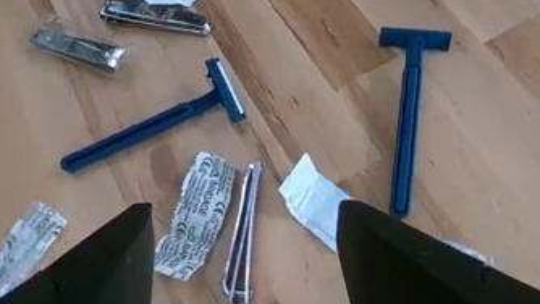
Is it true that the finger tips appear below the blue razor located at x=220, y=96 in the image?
yes
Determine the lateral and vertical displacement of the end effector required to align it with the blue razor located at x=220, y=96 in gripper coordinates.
left: 0.1 in / down: 1.3 in
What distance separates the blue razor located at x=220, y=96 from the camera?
12.2 in
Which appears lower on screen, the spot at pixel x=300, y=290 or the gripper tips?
the spot at pixel x=300, y=290
